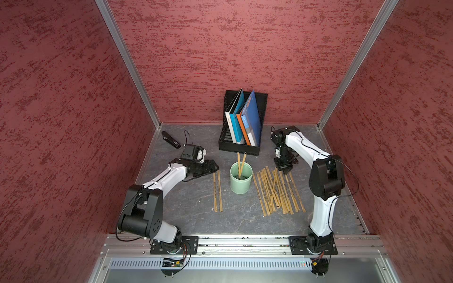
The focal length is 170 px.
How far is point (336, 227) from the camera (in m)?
0.812
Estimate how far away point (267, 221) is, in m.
0.823
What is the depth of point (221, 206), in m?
0.866
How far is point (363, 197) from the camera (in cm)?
87.3
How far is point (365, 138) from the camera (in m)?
0.863
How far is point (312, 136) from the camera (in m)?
1.181
